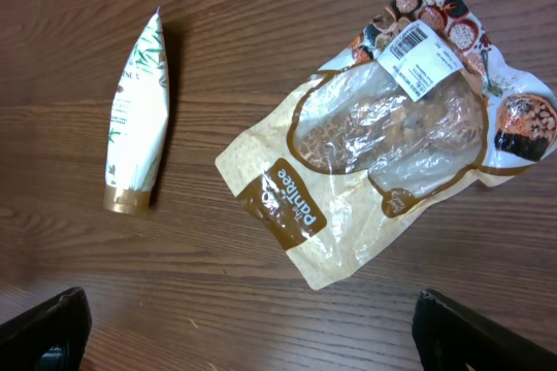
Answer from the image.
Which edge of the tube, right or left as the camera sees it, should a person grab to hold it at the end farthest from the gripper?
[A] right [B] left
[B]

Compared with the left side of the image, does the right side show more or less of the tube?
[A] more [B] less
[B]

For the quickest grab of the beige bag at column 380, row 139, should the gripper parked at the left or right edge of the picture be used?
[A] right [B] left
[A]

